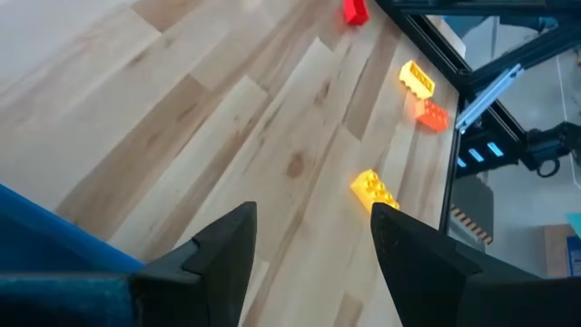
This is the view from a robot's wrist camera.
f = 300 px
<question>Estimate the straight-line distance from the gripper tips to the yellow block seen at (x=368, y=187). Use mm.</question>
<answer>261 mm</answer>
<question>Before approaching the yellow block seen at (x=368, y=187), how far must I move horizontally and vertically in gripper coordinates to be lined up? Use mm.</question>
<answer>Right by 81 mm, then down by 91 mm</answer>
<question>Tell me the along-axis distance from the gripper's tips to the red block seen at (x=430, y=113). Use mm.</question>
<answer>390 mm</answer>
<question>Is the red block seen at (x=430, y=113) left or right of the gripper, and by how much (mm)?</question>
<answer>Right by 218 mm</answer>
